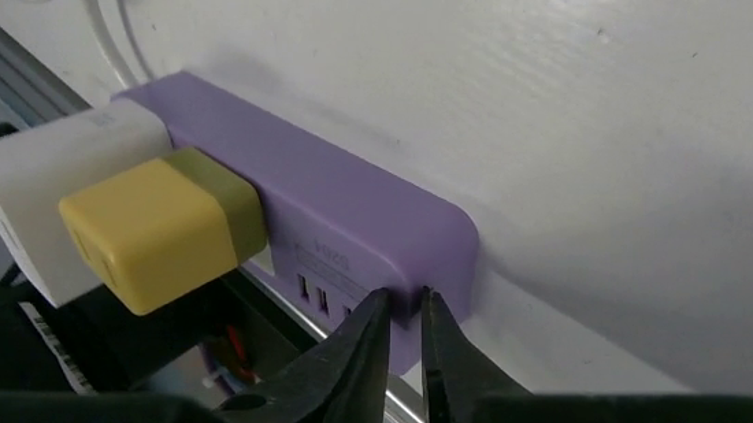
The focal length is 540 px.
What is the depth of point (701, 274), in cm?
11.8
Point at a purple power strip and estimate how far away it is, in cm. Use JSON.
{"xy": [353, 230], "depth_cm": 15.0}
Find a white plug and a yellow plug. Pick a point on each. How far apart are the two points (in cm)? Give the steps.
White plug: at (28, 170), depth ≈ 16.4 cm
Yellow plug: at (171, 223), depth ≈ 15.0 cm
Gap in the image plane ≈ 5.4 cm
Depth gap = 16.4 − 15.0 = 1.4 cm
Total distance = √(gap in the image plane² + depth gap²) = √(5.4² + 1.4²) = 5.6 cm
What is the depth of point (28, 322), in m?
0.24
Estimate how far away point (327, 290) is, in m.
0.17
